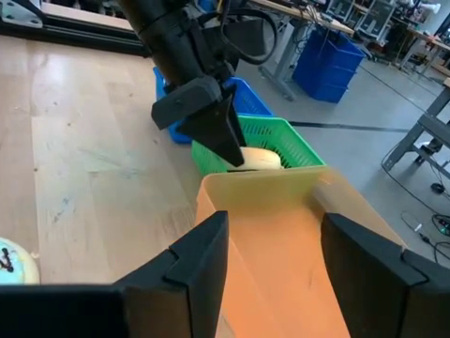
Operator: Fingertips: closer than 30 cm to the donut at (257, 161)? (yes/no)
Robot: Yes.
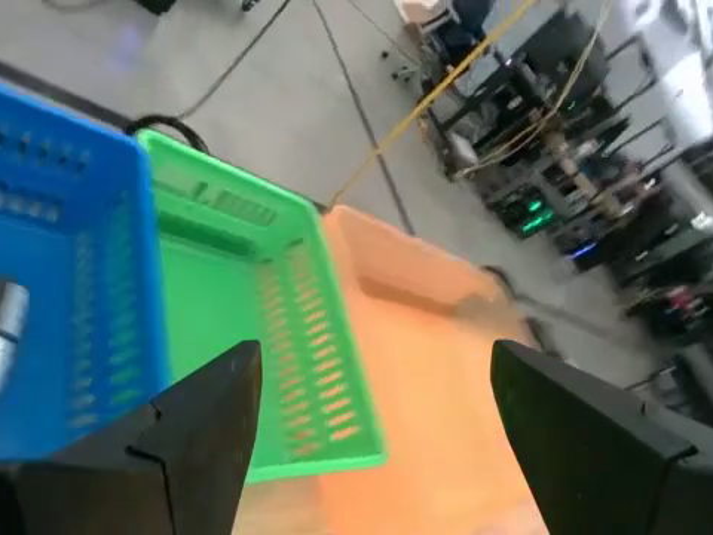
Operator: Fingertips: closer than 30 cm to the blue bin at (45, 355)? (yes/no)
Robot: Yes.
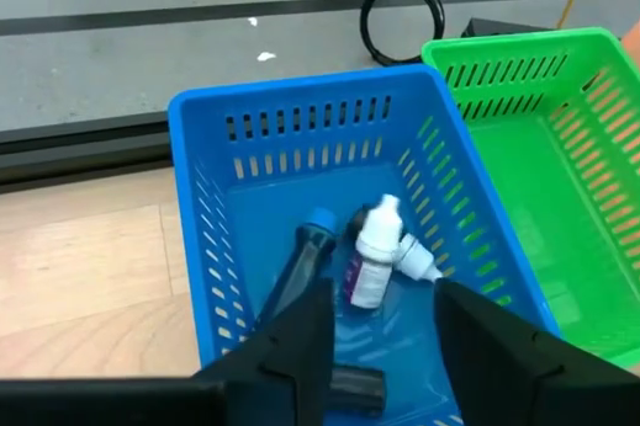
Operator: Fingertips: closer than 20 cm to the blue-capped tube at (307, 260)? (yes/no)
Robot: Yes.
